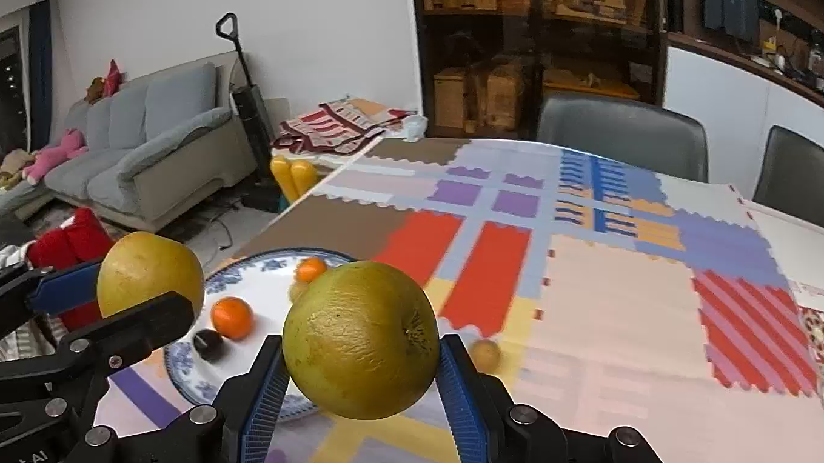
Which side of the yellow-green fruit @ [361, 333], right or left in the camera view, faces away from the orange @ [230, 313]?
right

Which way, right or left, is the wrong direction to pan the camera to centre the orange @ [230, 313]?
right

